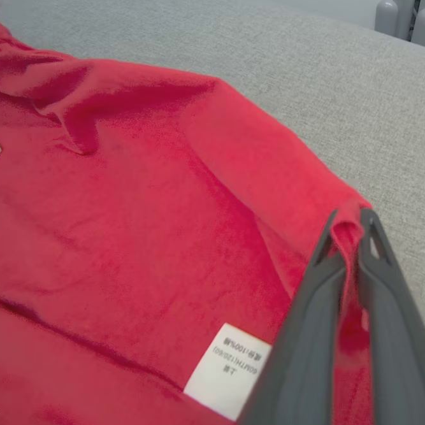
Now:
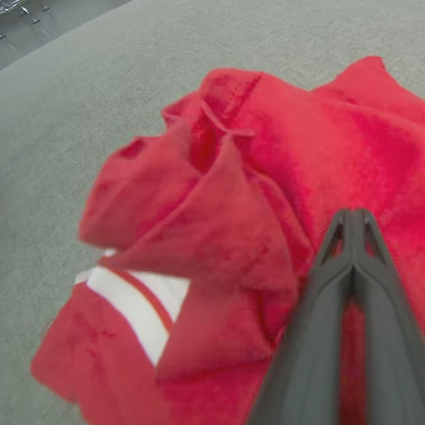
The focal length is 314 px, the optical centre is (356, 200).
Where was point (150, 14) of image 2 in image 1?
out of view
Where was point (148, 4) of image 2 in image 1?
out of view
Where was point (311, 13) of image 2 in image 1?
out of view
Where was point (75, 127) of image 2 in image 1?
out of view
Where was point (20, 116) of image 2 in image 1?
out of view
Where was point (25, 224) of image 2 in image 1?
out of view
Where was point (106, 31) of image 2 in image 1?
out of view
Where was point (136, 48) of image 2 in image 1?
out of view
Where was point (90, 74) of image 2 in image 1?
out of view
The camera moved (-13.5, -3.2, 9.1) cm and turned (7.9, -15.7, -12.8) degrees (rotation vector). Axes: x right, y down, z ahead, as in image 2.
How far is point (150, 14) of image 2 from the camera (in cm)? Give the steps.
Match in image 1: out of view, so can't triangulate
Estimated depth ≈ 31.2 cm
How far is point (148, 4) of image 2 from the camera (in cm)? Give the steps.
Match in image 1: out of view, so can't triangulate
Estimated depth ≈ 33.3 cm
